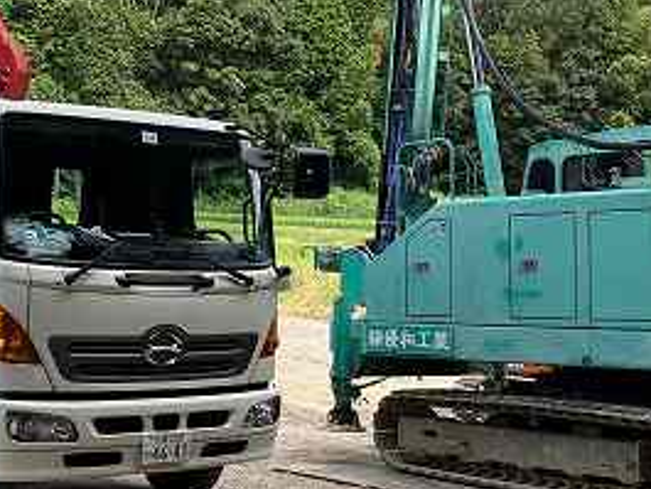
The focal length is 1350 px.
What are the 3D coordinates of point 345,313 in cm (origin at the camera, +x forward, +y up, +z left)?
(1171, -59, -16)

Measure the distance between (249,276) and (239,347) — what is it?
0.44 meters

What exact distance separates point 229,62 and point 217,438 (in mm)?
65731

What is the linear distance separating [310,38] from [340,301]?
218ft

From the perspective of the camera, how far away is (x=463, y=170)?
12.0 meters

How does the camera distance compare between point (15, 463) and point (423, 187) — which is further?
point (423, 187)

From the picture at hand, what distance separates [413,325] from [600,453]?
192cm

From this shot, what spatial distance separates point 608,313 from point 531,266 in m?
0.73

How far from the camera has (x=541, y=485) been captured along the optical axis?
976 cm

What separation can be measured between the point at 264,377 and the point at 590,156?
4332mm

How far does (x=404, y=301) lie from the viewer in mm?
10787

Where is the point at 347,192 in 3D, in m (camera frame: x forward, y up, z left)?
(60.20, 2.30, -0.96)

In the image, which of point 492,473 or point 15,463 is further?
point 492,473

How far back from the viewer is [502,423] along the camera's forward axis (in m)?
10.1

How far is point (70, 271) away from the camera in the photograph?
740cm

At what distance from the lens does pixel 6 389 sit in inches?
288

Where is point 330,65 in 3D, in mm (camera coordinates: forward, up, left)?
(75508, 10058, -259)

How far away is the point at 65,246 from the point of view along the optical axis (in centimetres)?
753

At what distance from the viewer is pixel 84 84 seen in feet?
211

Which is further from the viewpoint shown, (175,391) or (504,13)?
(504,13)

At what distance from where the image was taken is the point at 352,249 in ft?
38.3

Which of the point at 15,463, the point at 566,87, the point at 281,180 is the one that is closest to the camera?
the point at 15,463

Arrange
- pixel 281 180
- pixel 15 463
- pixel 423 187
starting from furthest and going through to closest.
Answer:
pixel 423 187 → pixel 281 180 → pixel 15 463
